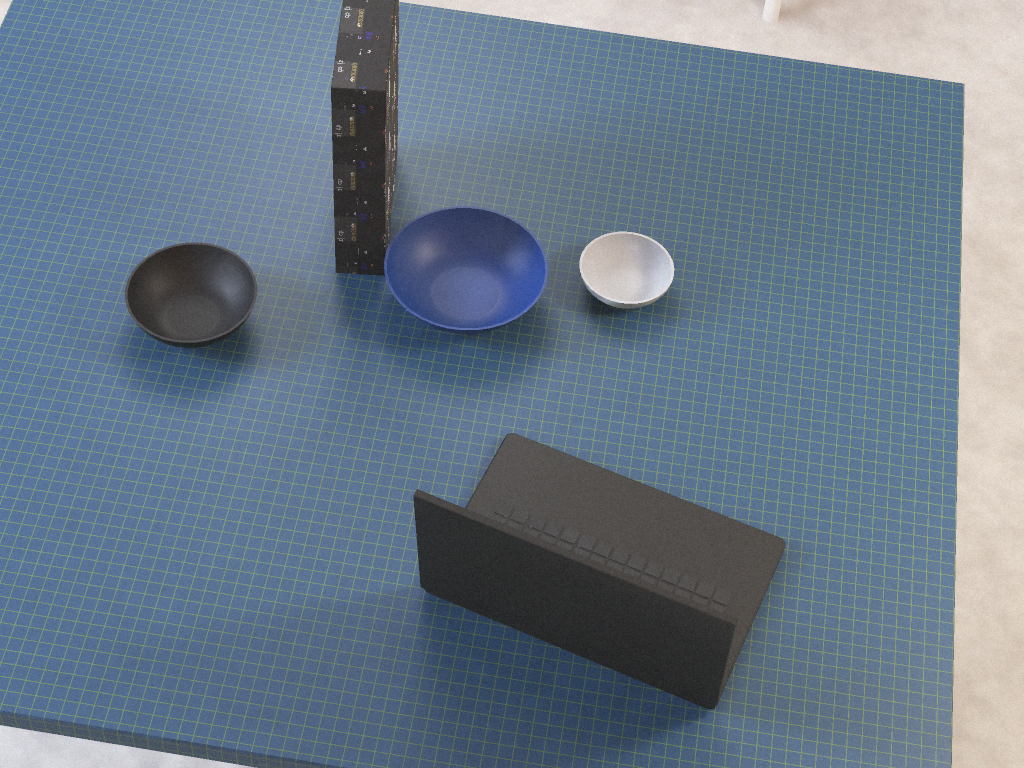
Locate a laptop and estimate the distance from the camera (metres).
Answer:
(589, 590), 1.877 metres

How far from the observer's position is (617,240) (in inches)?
91.66

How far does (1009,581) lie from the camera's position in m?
2.848

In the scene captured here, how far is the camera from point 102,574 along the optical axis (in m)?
2.043

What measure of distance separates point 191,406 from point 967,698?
1190 millimetres

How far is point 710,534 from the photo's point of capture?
209.8 centimetres

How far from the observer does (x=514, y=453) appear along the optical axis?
2.149 m

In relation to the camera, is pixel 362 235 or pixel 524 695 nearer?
pixel 524 695

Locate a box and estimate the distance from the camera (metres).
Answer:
[364,133], 2.124 metres

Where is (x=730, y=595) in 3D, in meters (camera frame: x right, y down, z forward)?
(0.225, 0.218, 2.052)

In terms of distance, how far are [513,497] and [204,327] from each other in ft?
1.359

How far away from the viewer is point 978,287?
3.187 metres

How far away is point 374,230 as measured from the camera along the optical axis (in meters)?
2.246

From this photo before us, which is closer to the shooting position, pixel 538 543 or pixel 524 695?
pixel 538 543

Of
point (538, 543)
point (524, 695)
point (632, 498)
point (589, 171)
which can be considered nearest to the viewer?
point (538, 543)

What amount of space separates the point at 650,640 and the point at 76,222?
885 millimetres

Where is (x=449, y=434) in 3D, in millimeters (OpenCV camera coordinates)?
(-68, 55, 2174)

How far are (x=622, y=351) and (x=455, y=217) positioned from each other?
10.00 inches

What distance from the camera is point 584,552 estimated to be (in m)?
2.075
